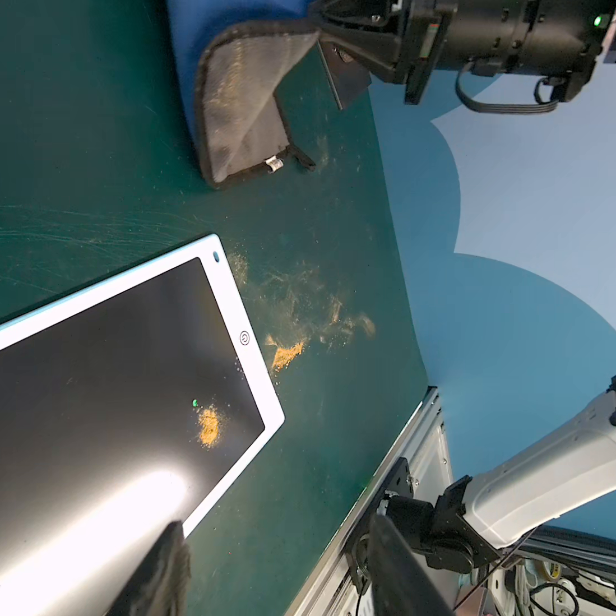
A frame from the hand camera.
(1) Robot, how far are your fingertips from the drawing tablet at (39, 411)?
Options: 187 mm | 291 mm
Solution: 187 mm
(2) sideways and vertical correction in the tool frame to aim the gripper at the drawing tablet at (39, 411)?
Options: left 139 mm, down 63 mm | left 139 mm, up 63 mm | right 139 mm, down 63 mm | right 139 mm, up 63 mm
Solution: left 139 mm, down 63 mm
